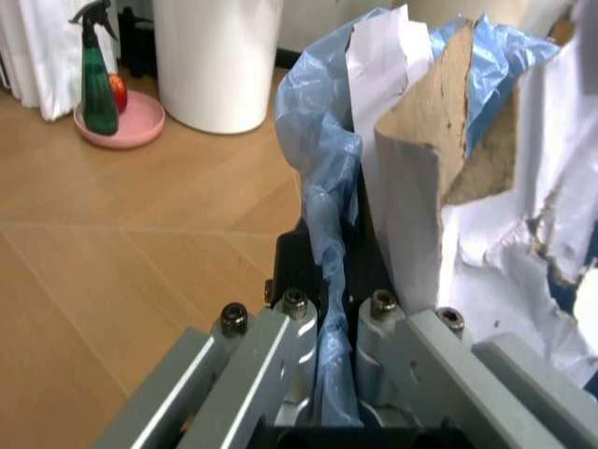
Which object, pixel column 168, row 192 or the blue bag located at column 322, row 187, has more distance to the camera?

pixel column 168, row 192

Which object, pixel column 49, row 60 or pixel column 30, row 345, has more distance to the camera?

pixel column 49, row 60

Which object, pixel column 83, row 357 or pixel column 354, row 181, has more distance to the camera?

pixel column 83, row 357

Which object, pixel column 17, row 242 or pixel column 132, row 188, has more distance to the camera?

pixel column 132, row 188

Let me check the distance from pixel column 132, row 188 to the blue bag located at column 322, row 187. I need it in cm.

70.3 centimeters

